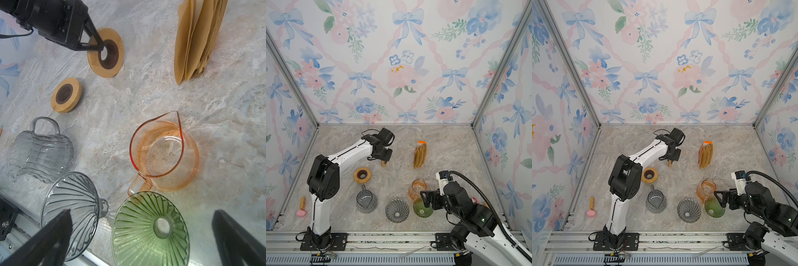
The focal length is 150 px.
Input: How far must the jaws travel forward to reach the level of the green dripper located at (149,230)?
Output: Roughly 79 millimetres.
Input: how much do we translate the arm in the plane at right angles to the fingers to target the green dripper located at (149,230)
Output: Right 13 millimetres; down 140 millimetres.
